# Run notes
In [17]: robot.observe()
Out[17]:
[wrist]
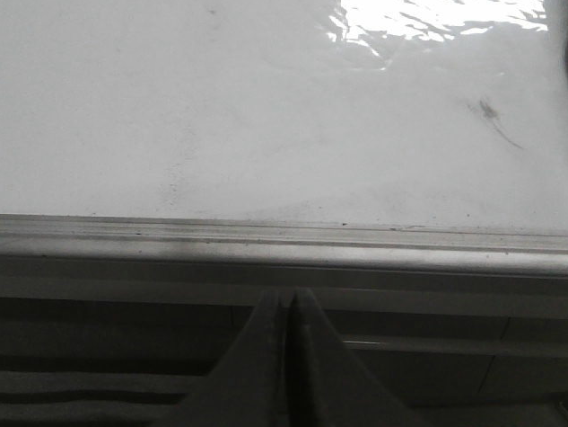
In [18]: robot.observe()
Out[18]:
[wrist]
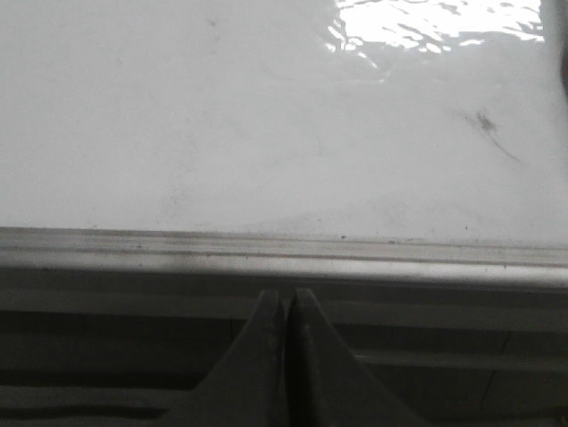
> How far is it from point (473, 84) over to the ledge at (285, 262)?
About 12.7 centimeters, straight-line.
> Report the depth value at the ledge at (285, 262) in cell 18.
Maybe 21.2 centimeters.
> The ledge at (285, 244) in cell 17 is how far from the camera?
Roughly 21.1 centimeters.
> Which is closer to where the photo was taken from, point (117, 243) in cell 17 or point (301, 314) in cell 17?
That would be point (301, 314) in cell 17.
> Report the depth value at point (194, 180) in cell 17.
It's roughly 21.9 centimeters from the lens.
